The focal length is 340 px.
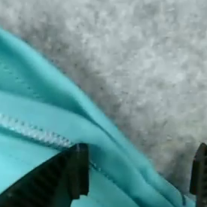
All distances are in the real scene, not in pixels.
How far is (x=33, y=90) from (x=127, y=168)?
4.7 centimetres

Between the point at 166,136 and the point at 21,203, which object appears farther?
the point at 166,136

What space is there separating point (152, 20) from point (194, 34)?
16 mm

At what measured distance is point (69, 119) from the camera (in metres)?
0.13

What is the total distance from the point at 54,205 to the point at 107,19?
0.06 metres

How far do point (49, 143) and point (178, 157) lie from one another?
53 millimetres

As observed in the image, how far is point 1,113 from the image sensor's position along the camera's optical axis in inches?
4.96

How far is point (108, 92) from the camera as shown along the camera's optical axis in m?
0.13

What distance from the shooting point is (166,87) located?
13.0 centimetres

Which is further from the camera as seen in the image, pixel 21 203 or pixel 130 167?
pixel 130 167

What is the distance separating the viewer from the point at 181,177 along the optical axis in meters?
0.14

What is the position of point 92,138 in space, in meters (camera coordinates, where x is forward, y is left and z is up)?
(0.131, 0.004, -0.013)

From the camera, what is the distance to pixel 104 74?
0.12 m

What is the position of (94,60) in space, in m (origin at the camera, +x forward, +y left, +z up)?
(0.123, 0.003, 0.015)

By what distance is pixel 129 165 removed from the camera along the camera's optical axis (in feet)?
0.44

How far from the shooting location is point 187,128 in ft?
0.45
